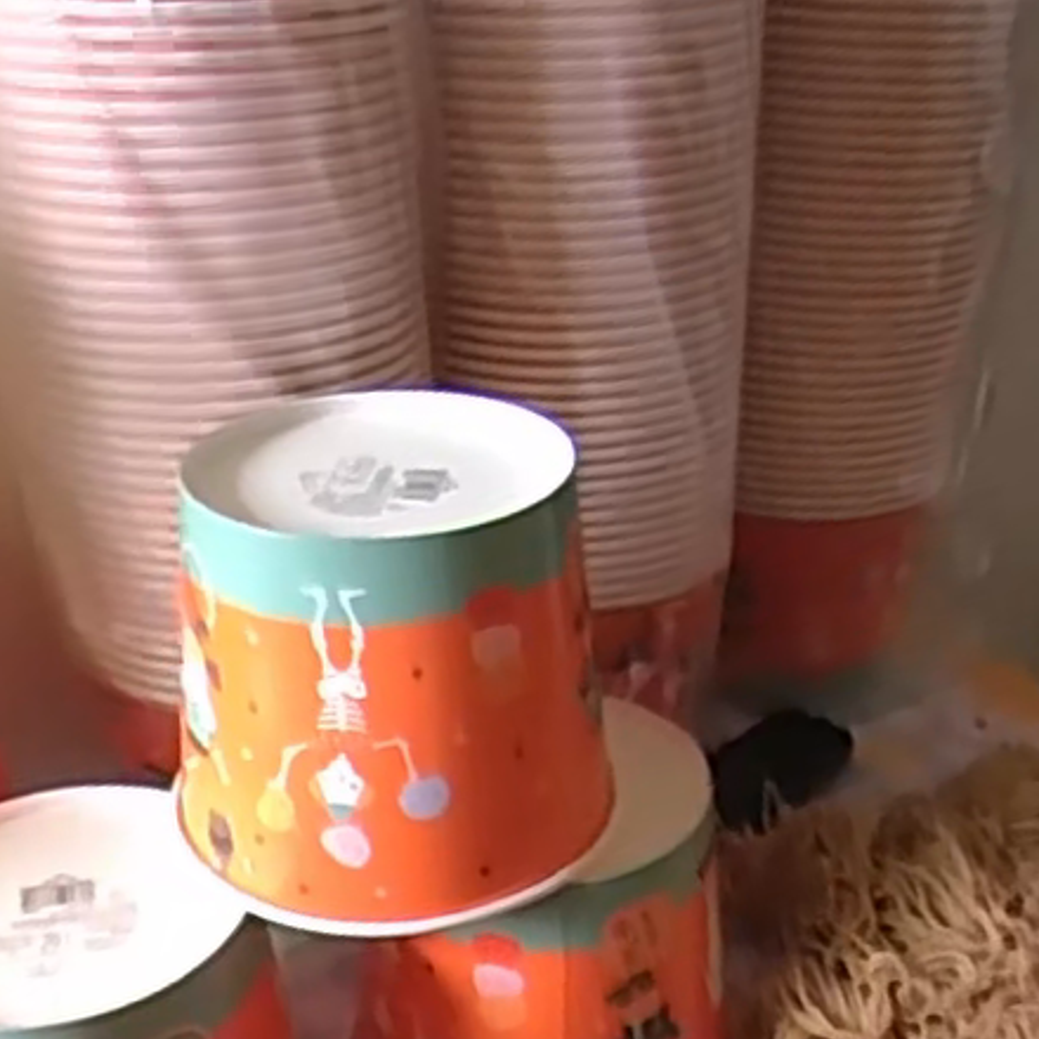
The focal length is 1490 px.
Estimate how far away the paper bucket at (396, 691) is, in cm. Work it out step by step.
Opposite edges: (392, 388), (392, 931)
Actual span ≈ 18.9 cm
Span in the image = 931 − 388 = 543 px
Depth = focal length × actual span ÷ span in the image = 1490 × 18.9 ÷ 543 = 51.9 cm
